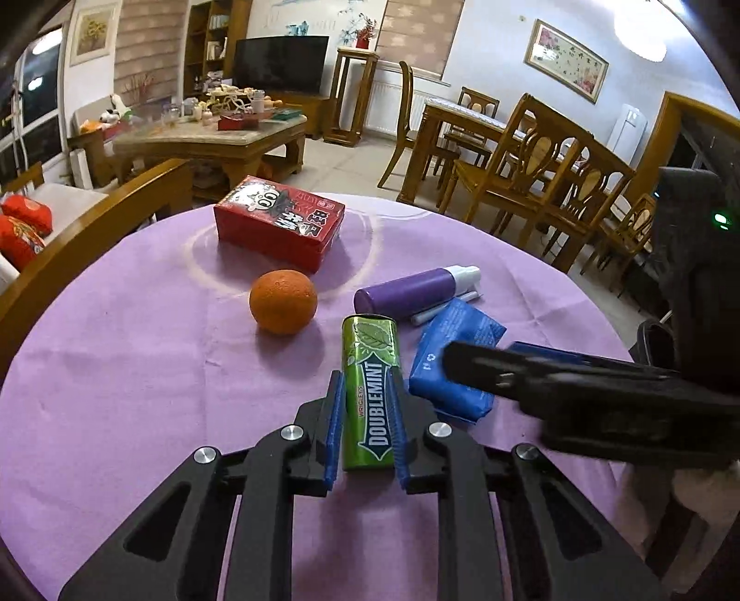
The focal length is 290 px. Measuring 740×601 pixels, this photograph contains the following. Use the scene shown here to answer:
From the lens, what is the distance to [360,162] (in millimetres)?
2387

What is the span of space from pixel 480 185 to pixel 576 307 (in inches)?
49.99

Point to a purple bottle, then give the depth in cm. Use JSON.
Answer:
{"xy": [407, 291], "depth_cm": 17.6}

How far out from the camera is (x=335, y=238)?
222mm

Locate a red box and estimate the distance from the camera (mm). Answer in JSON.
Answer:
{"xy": [280, 222], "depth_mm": 181}

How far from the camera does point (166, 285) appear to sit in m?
0.164

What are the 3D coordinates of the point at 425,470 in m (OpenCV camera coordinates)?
(0.017, 0.044, 0.068)

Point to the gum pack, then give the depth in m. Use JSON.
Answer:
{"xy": [370, 365], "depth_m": 0.137}

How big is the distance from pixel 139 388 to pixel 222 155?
1.572 metres

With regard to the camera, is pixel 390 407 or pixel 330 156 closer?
pixel 390 407

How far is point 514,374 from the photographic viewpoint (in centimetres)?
8.7

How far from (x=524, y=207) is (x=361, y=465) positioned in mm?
1568

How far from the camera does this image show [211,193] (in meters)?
1.490

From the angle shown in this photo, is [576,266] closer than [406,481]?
No

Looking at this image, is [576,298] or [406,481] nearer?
[406,481]

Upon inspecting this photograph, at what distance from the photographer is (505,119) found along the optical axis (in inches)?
96.30

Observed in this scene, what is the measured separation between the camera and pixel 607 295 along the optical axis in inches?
75.04

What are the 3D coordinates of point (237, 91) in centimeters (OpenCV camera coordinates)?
(-93.1, -160.7, 149.4)

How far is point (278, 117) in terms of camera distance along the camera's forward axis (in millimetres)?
1524

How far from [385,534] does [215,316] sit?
153mm
